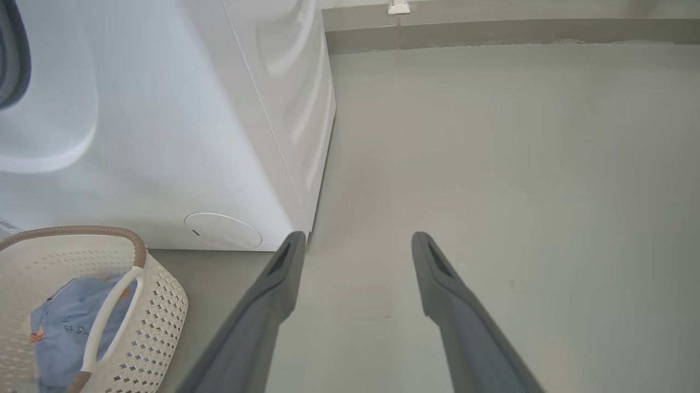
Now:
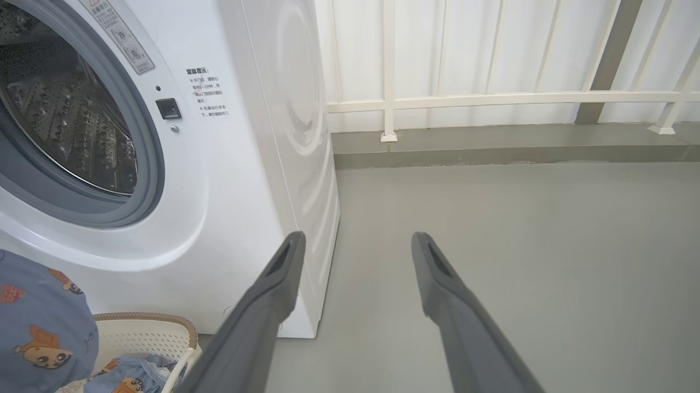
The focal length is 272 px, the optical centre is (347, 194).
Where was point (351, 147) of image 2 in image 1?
[350, 22]
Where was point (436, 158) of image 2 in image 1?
[459, 35]
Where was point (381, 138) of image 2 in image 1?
[389, 9]
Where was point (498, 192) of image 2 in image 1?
[537, 77]
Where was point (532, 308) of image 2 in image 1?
[576, 214]
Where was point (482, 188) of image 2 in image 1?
[516, 72]
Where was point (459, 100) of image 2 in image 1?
out of view
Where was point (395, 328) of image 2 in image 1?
[402, 238]
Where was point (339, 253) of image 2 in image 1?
[334, 153]
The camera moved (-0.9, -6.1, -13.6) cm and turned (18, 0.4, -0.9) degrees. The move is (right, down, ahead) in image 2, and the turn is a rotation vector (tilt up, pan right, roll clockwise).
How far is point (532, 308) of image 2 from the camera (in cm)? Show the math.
Match in image 1: (576, 214)
Lens distortion: small
Corrected for the turn = (576, 214) rotated by (-18, -0.4, 0.9) degrees = (590, 309)
Shift in x = 590 - 532 = 58 px
Pixels from centre = 590 - 347 = 243 px
Depth = (focal length * move right - pixels from centre * move ahead) / shift = (272 * (-0.9) - 243 * (-13.6)) / 58 = (-244.8 - (-3304.8)) / 58 = 3060 / 58 = 52.8 cm
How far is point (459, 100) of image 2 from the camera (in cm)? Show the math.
Match in image 1: out of view, so can't triangulate
Estimated depth: about 100.0 cm
